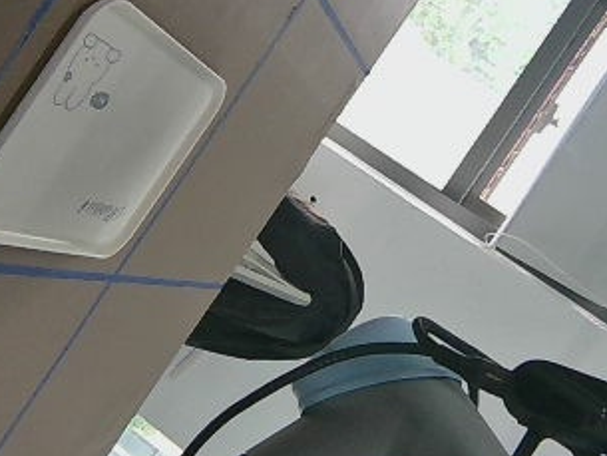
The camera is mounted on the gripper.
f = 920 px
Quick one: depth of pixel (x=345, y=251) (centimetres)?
About 214.2 centimetres.
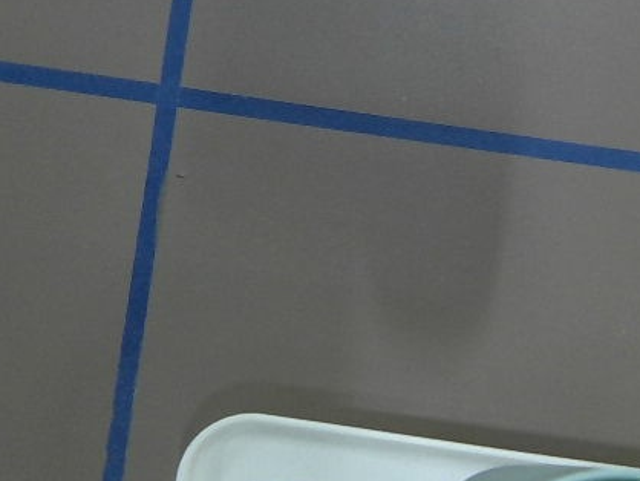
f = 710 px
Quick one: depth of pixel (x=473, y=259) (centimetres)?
About 34.5 centimetres.
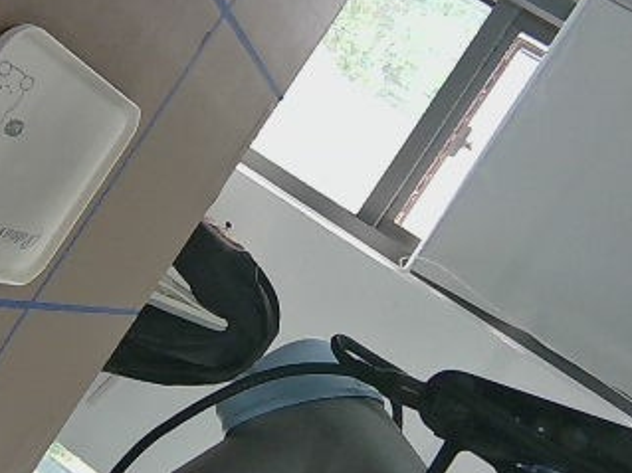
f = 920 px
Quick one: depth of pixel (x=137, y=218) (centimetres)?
About 115.0 centimetres.
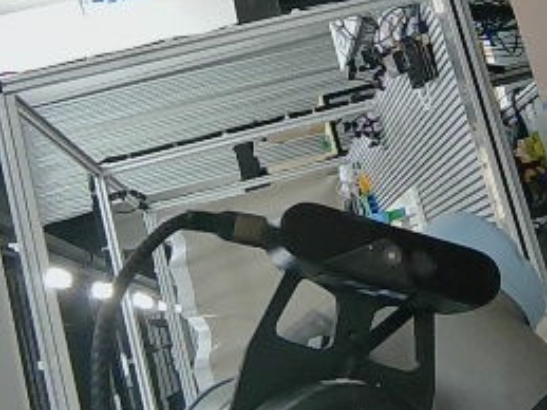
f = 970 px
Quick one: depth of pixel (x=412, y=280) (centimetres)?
About 36.0 centimetres.
